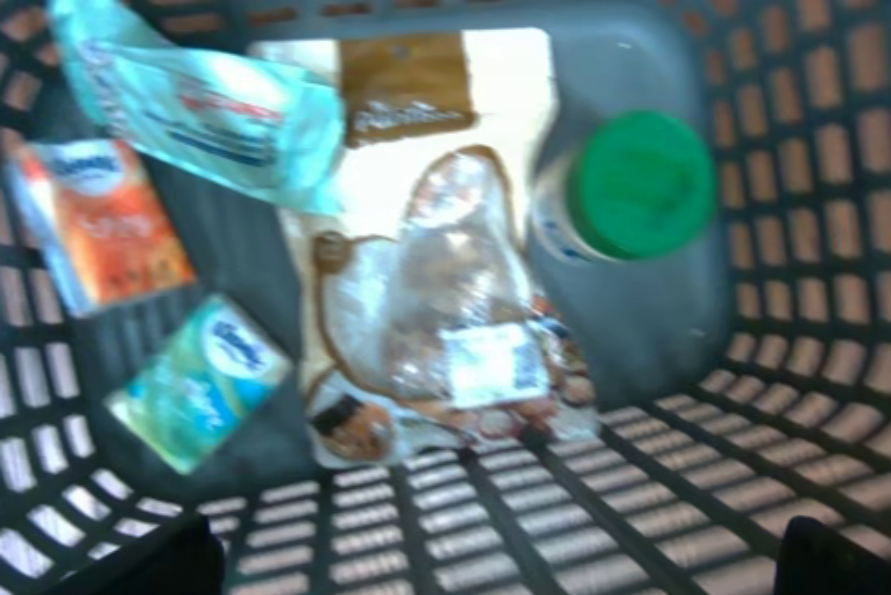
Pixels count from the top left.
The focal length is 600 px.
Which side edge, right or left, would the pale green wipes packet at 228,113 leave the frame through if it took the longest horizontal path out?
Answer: right
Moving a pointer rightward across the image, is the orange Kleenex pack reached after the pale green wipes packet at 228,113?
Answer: no
